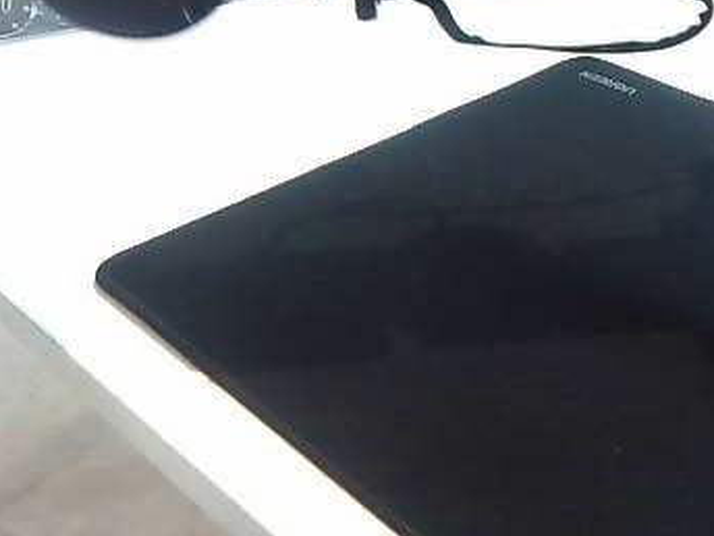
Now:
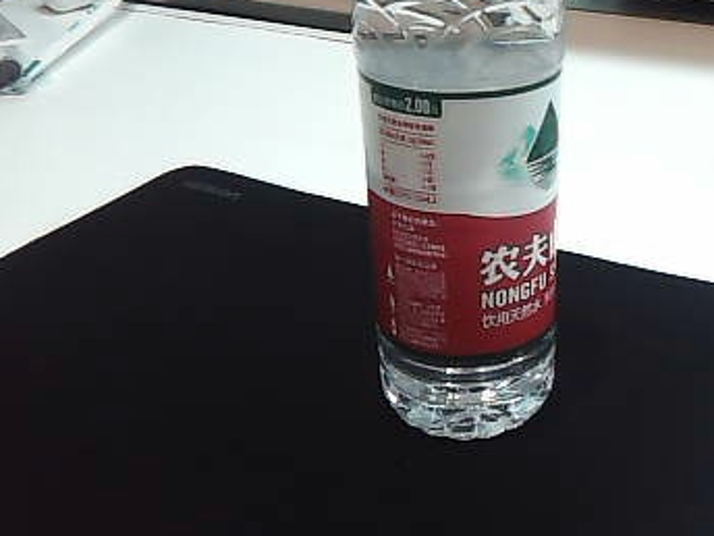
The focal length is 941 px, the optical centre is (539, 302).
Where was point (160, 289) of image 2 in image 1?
[564, 175]
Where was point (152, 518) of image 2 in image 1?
[572, 399]
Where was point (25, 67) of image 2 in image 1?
out of view
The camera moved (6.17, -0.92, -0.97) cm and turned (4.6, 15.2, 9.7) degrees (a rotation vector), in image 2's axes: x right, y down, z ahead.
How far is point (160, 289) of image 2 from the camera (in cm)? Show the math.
Same point in image 1: (564, 175)
Lens distortion: small
With the camera's turn undone = (564, 175) rotated by (-4.6, -15.2, -9.7) degrees = (296, 268)
Shift in x = 296 - 160 = 136 px
Pixels from centre = 296 - 539 = -243 px
Depth = (focal length · move right - pixels from centre · move ahead) / shift = (941 · 6.17 - (-243) · (-0.97)) / 136 = (5805.97 - 235.71) / 136 = 5570.26 / 136 = 41.0 cm
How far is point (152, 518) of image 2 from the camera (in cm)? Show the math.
Same point in image 1: (572, 399)
Lens distortion: small
With the camera's turn undone = (572, 399) rotated by (-4.6, -15.2, -9.7) degrees = (342, 494)
Shift in x = 342 - 152 = 190 px
Pixels from centre = 342 - 539 = -197 px
Depth = (focal length · move right - pixels from centre · move ahead) / shift = (941 · 6.17 - (-197) · (-0.97)) / 190 = (5805.97 - 191.09) / 190 = 5614.88 / 190 = 29.6 cm
